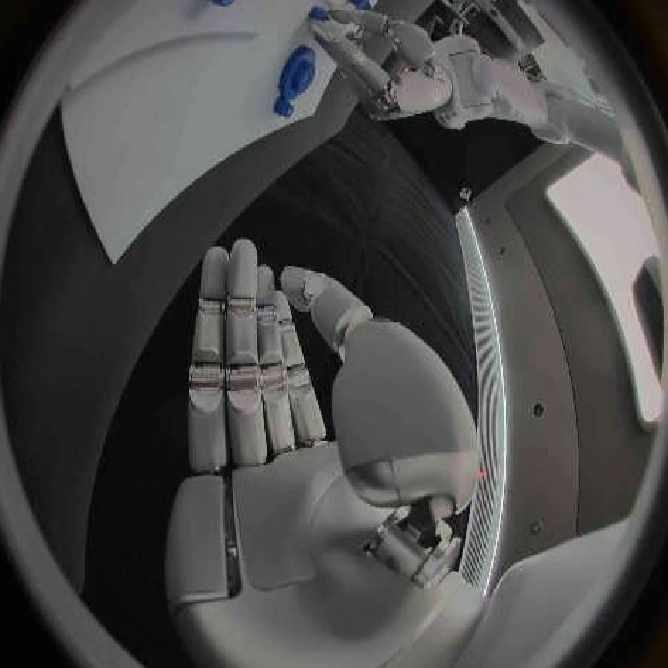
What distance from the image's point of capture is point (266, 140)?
0.744 feet

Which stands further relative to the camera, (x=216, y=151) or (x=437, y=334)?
(x=437, y=334)

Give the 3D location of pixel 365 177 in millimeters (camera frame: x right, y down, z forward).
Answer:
(243, -955, 1256)

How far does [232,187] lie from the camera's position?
232 mm

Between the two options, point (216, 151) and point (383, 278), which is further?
point (383, 278)

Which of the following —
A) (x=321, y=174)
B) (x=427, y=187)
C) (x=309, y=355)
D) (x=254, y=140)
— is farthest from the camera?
(x=427, y=187)

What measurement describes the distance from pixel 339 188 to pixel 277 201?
461 mm

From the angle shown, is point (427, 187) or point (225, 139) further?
point (427, 187)

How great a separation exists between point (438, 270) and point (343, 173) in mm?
1019

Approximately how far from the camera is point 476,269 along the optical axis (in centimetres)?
199.9

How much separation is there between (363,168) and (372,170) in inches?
4.91

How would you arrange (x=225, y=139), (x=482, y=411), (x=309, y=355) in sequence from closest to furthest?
(x=225, y=139), (x=309, y=355), (x=482, y=411)

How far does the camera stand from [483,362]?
1.501 meters

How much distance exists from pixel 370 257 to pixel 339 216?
24.7 centimetres

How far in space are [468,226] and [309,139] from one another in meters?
3.006

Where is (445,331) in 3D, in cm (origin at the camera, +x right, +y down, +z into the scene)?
(82.5, -1.7, 127.3)

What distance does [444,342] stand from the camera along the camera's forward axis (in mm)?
1223

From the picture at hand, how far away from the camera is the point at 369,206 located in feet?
3.780

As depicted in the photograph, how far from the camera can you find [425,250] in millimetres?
1449

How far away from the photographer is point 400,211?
4.586 ft

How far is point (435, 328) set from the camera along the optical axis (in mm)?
1199

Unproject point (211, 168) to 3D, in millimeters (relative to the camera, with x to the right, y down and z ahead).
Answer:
(-138, -151, 157)

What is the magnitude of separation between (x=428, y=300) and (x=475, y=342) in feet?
2.890
